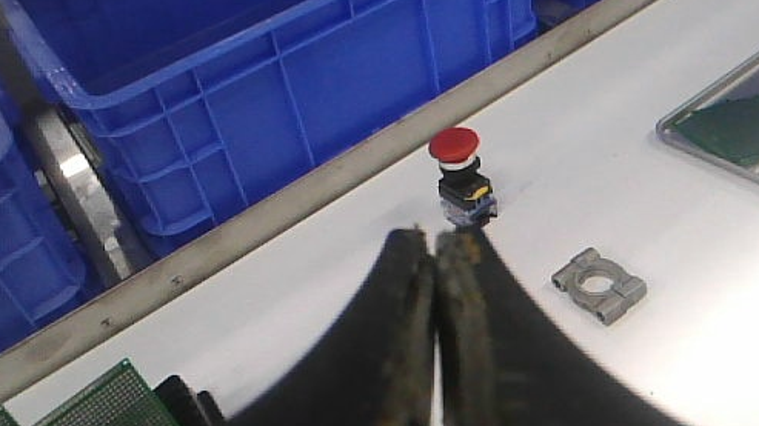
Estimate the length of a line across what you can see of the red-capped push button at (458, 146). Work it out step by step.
Real size ~ 3.7 cm
Edges: (428, 146), (478, 146)
Size in pixels = 478 - 428 = 50 px
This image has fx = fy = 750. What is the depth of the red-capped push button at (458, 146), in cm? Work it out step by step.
Depth = focal length * real size / size in pixels = 750 * 3.7 / 50 = 55.5 cm
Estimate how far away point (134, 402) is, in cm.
40.9
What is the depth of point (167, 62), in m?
0.82
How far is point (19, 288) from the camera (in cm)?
53.1
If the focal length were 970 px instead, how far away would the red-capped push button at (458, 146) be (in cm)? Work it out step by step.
Depth = focal length * real size / size in pixels = 970 * 3.7 / 50 = 71.8 cm
